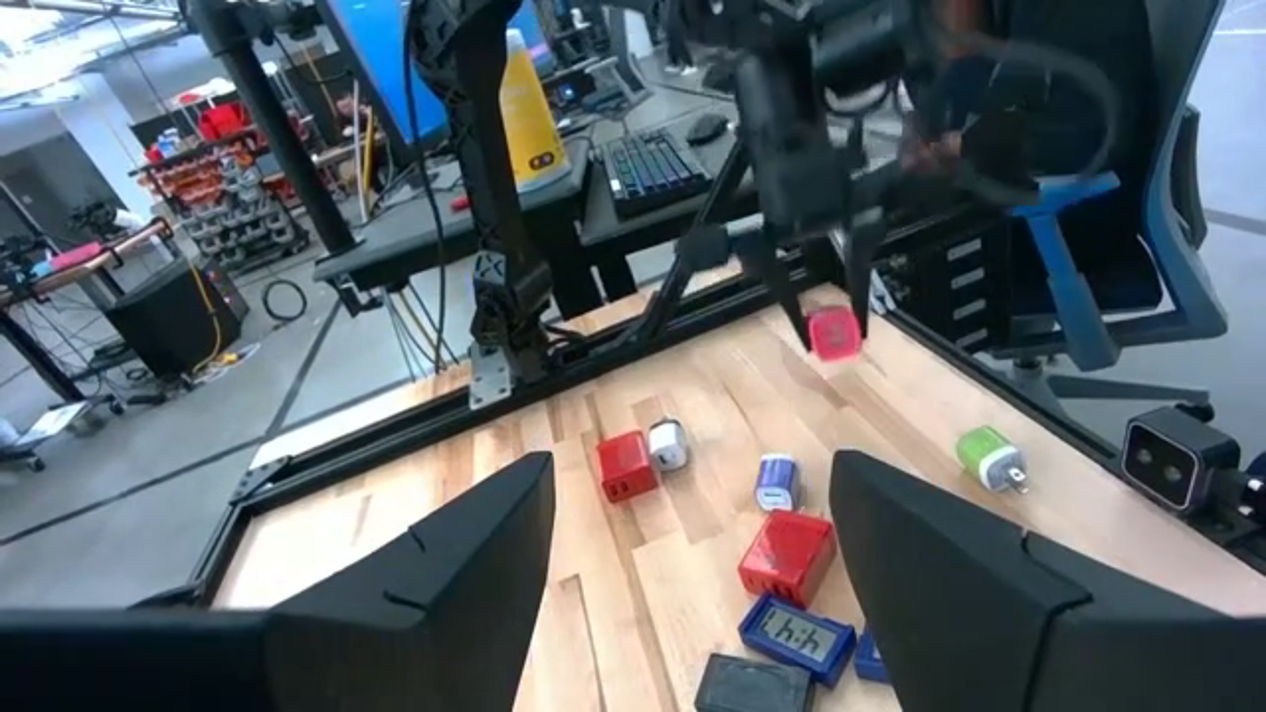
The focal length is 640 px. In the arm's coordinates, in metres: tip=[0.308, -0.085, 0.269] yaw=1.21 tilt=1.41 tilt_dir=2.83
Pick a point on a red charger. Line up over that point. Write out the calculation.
Red charger: at (784, 564)
Going straight down, the gripper lands: below the picture
Offset right in the picture ≈ 0.001 m
Offset up in the picture ≈ 0.208 m
Picture right, in the arm's axes = (cos(yaw), sin(yaw)) = (cos(1.21), sin(1.21)) = (0.353, 0.936)
Picture up, in the arm's axes = (-sin(yaw), cos(yaw)) = (-0.936, 0.353)
Move = offset right * picture right + offset up * picture up = 0.001 * (0.353, 0.936) + 0.208 * (-0.936, 0.353) = (-0.194, 0.074) m
New position = tip + move = (0.308, -0.085) + (-0.194, 0.074) = (0.114, -0.011) m
Distance to move = sqrt((-0.194)^2 + 0.074^2) = 0.208 m
Lined up to begin with (within 0.02 m)? 0.208 >= 0.02, so no
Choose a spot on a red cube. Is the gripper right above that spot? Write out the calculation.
Red cube: at (630, 481)
Going straight down, the gripper lands: below the picture
Offset right in the picture ≈ -0.108 m
Offset up in the picture ≈ 0.338 m
Picture right, in the arm's axes = (cos(yaw), sin(yaw)) = (cos(1.21), sin(1.21)) = (0.353, 0.936)
Picture up, in the arm's axes = (-sin(yaw), cos(yaw)) = (-0.936, 0.353)
Move = offset right * picture right + offset up * picture up = -0.108 * (0.353, 0.936) + 0.338 * (-0.936, 0.353) = (-0.354, 0.018) m
New position = tip + move = (0.308, -0.085) + (-0.354, 0.018) = (-0.046, -0.067) m
Distance to move = sqrt((-0.354)^2 + 0.018^2) = 0.354 m
Lined up (within 0.02 m)? 0.354 >= 0.02, so no
